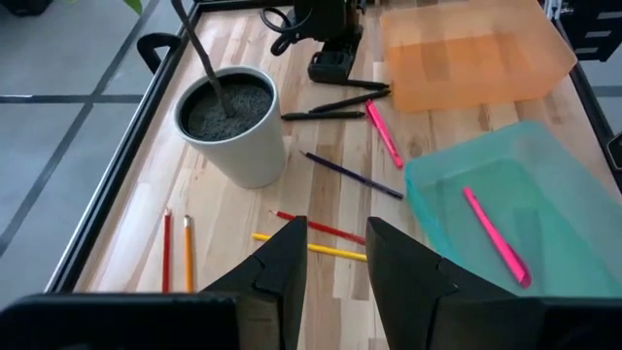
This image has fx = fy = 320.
**To look directly at the thin black stick @ [189, 29], should a person sharing the camera's viewpoint turn left or right?**
Left.

**To stack the pink pen @ [515, 263] on top of the thin black stick @ [189, 29], which way across the picture must the pink pen @ [515, 263] be moved, right or left?**
Left.

**Which image half, right or left, should the arm drop a lid in so it is on the other side from the pink pen @ [515, 263]?**
Left.

**To group a napkin with the translucent teal plastic tray @ [551, 209], which side of the photo, right or left, should it be placed on?**
Right.

